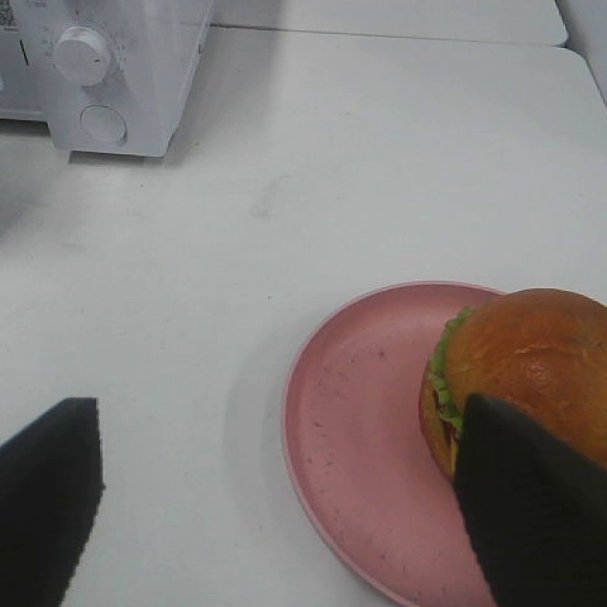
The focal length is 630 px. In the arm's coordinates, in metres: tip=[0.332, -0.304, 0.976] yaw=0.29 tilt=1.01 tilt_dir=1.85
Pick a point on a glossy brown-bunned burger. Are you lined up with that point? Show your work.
Glossy brown-bunned burger: at (549, 366)
Going straight down, the gripper lands: below the image
Error right in the image ≈ 0.137 m
Error up in the image ≈ 0.101 m
Image right, in the arm's axes = (cos(yaw), sin(yaw)) = (cos(0.29), sin(0.29)) = (0.958, 0.286)
Image up, in the arm's axes = (-sin(yaw), cos(yaw)) = (-0.286, 0.958)
Move = error right · image right + error up · image up = 0.137 · (0.958, 0.286) + 0.101 · (-0.286, 0.958) = (0.102, 0.136) m
New position = tip + move = (0.332, -0.304) + (0.102, 0.136) = (0.434, -0.168) m
Distance to move = √(0.102² + 0.136²) = 0.170 m
Lined up (within 0.02 m)? 0.170 ≥ 0.02, so no
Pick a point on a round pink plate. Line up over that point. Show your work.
Round pink plate: at (353, 430)
Going straight down, the gripper lands: below the image
Error right in the image ≈ 0.057 m
Error up in the image ≈ 0.109 m
Image right, in the arm's axes = (cos(yaw), sin(yaw)) = (cos(0.29), sin(0.29)) = (0.958, 0.286)
Image up, in the arm's axes = (-sin(yaw), cos(yaw)) = (-0.286, 0.958)
Move = error right · image right + error up · image up = 0.057 · (0.958, 0.286) + 0.109 · (-0.286, 0.958) = (0.023, 0.121) m
New position = tip + move = (0.332, -0.304) + (0.023, 0.121) = (0.355, -0.183) m
Distance to move = √(0.023² + 0.121²) = 0.123 m
Lined up before the move (within 0.02 m)? 0.123 ≥ 0.02, so no
